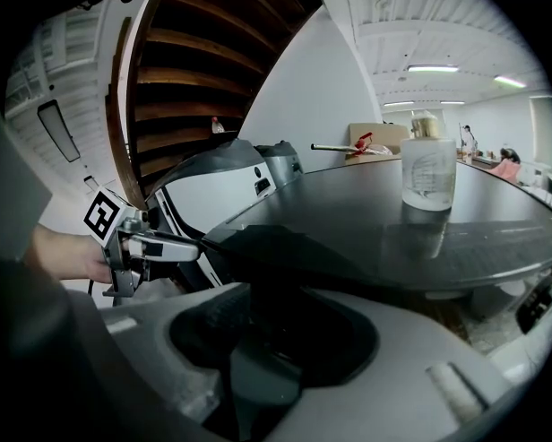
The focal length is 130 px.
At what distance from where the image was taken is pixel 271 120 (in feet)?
4.376

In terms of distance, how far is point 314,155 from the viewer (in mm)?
1367

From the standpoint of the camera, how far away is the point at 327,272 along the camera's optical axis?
3.80 inches

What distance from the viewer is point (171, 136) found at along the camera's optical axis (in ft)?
3.142

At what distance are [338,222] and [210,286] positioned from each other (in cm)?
75.2

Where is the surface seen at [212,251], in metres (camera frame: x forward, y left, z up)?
(0.166, 0.083, -0.040)

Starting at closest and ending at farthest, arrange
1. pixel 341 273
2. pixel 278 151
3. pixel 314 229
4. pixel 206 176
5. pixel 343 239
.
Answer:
pixel 341 273
pixel 343 239
pixel 314 229
pixel 206 176
pixel 278 151

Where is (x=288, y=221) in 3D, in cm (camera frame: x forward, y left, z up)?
(16.2, -1.5, 0.0)

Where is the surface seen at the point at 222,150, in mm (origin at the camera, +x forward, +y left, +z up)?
(448, 198, 264)

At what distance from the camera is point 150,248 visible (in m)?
0.151

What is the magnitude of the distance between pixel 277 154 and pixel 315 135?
0.600 m

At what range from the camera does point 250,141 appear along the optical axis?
157.4 centimetres

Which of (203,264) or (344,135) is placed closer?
(203,264)

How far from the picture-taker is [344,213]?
14.3cm

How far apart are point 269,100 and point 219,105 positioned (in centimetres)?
55.7

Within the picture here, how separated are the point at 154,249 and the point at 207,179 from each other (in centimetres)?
32.0

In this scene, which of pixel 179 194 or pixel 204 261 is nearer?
pixel 179 194

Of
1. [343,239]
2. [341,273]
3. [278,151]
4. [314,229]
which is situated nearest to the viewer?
[341,273]

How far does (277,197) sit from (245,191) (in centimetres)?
25.7

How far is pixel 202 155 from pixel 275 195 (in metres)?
0.339

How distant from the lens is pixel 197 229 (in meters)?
0.486

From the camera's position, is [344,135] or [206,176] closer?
[206,176]

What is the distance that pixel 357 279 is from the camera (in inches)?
3.23
